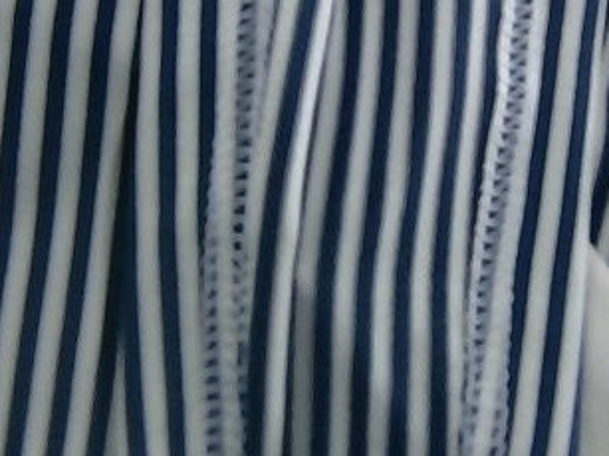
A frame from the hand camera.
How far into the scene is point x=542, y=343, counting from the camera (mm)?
151 mm from the camera.

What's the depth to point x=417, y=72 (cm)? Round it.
Roughly 15 cm from the viewpoint.

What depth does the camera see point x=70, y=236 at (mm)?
Close to 148 mm.

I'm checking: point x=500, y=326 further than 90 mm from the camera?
Yes.

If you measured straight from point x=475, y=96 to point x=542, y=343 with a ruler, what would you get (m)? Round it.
I get 0.04 m.

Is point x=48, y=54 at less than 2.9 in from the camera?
No.

